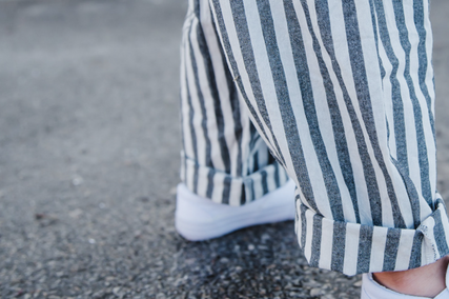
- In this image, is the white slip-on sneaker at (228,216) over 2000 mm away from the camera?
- No.
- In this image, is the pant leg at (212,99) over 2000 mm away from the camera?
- No.
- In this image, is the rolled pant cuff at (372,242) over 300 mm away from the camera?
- Yes.
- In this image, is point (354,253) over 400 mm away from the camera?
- Yes.
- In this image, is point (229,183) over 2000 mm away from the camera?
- No.
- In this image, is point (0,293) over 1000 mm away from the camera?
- No.
